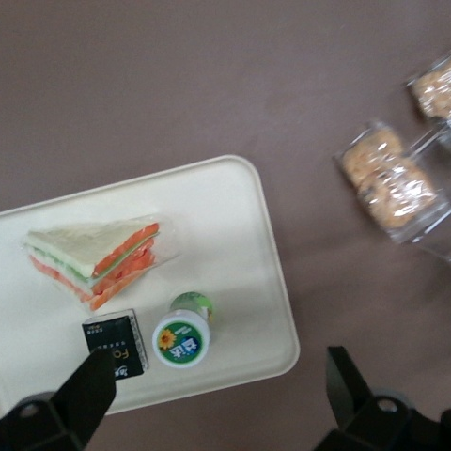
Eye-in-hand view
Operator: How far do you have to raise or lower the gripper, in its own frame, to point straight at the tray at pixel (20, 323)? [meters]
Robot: Down by 0.100m.
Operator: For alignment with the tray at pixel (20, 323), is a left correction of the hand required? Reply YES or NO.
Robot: YES.
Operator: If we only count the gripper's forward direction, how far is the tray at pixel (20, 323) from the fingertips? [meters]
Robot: 0.268m.
